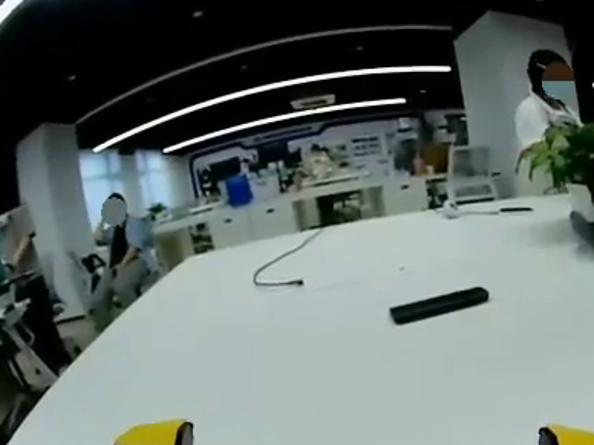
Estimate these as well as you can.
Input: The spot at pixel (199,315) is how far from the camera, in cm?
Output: 61.0 centimetres
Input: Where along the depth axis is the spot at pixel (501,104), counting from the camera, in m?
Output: 2.440 metres
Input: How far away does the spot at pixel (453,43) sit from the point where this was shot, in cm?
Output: 315.4 centimetres
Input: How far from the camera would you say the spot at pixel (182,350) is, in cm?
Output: 47.6 centimetres
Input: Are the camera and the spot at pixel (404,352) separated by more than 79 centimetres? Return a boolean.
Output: false
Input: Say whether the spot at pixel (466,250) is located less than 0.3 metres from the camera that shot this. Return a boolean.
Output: false
